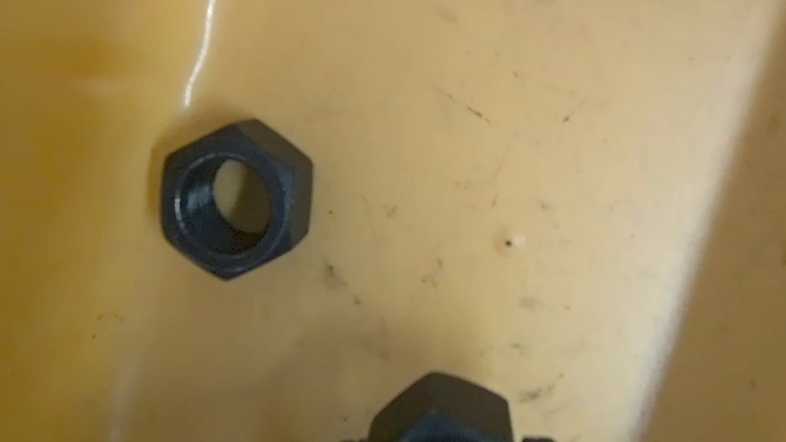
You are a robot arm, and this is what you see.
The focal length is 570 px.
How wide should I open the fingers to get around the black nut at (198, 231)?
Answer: 2.8 cm.
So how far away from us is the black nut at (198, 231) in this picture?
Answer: 10.3 cm.
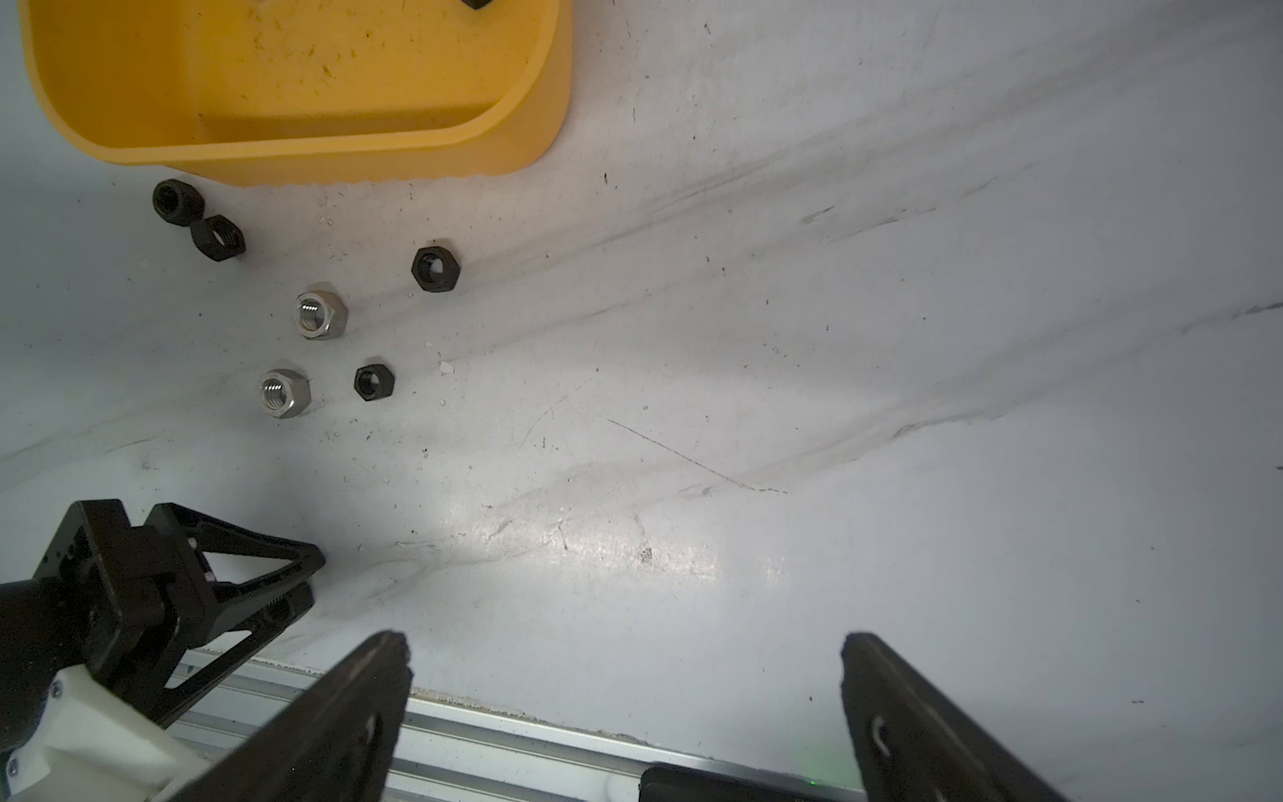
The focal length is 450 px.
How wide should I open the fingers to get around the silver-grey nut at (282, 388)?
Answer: 2.7 cm.
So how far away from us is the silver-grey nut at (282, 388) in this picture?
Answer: 26.3 cm.
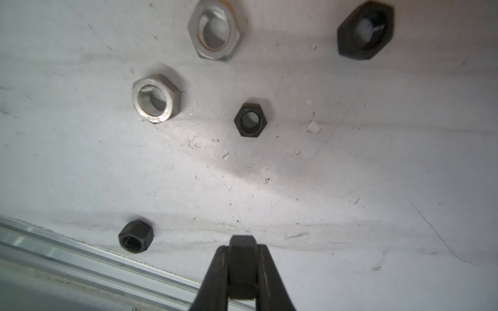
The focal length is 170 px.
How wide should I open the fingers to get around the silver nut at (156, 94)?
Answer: 2.6 cm.
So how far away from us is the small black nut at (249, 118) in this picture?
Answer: 11.1 cm.
